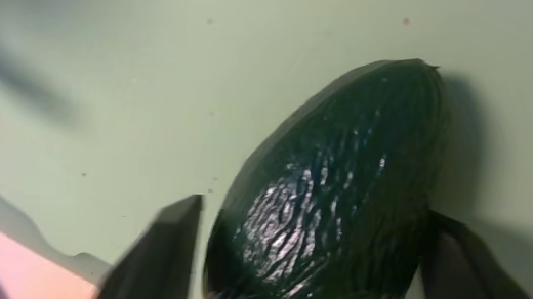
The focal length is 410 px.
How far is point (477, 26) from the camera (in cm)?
9.5
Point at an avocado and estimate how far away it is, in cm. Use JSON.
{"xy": [318, 238], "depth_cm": 8.4}
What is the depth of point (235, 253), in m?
0.093
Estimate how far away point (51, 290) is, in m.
0.253
